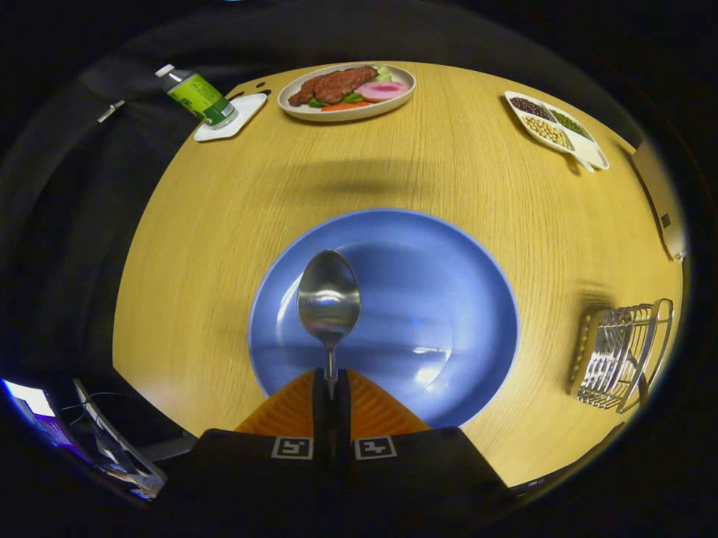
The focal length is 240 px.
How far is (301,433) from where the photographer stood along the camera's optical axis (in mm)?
71

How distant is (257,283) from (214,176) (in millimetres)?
214

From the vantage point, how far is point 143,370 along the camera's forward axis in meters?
0.232

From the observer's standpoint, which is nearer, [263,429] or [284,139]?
[263,429]

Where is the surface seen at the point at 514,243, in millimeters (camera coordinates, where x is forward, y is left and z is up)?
(190, -142, 28)

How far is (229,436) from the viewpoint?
56 millimetres

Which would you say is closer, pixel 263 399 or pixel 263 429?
pixel 263 429

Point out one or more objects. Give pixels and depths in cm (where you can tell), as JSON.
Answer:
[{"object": "spoon", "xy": [328, 297]}, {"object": "wire holder", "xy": [621, 357]}, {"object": "blue plate", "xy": [448, 299], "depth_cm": 18.1}]

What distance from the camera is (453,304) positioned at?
7.05 inches

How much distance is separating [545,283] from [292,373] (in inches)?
9.41

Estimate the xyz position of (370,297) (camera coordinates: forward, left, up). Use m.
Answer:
(0.194, -0.009, -0.026)

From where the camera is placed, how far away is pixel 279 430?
0.234ft

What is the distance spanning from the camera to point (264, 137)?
289 millimetres

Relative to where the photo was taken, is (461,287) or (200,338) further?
(200,338)

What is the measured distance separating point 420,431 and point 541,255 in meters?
0.200

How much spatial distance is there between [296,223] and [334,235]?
0.058 meters

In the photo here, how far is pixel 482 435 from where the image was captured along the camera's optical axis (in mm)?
144

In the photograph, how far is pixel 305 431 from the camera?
0.072 metres
